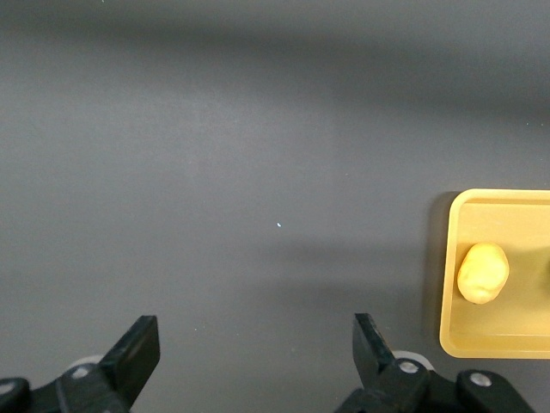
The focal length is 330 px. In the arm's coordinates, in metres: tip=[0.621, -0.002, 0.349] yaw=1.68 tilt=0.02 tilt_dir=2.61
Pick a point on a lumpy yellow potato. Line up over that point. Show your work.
Lumpy yellow potato: pixel (484, 271)
Where the gripper would land: (269, 234)
Gap right in the picture ≈ 0.312 m
Gap up in the picture ≈ -0.056 m
Picture right, in the arm's axes = (cos(yaw), sin(yaw)) = (cos(1.68), sin(1.68)) = (-0.109, 0.994)
Picture up, in the arm's axes = (-sin(yaw), cos(yaw)) = (-0.994, -0.109)
Move = gap right × picture right + gap up × picture up = 0.312 × (-0.109, 0.994) + (-0.056) × (-0.994, -0.109) = (0.022, 0.316) m
New position = tip + move = (0.621, -0.002) + (0.022, 0.316) = (0.643, 0.314) m
Distance to move = √(0.022² + 0.316²) = 0.317 m
Lined up before moving (within 0.02 m)? 0.317 ≥ 0.02, so no
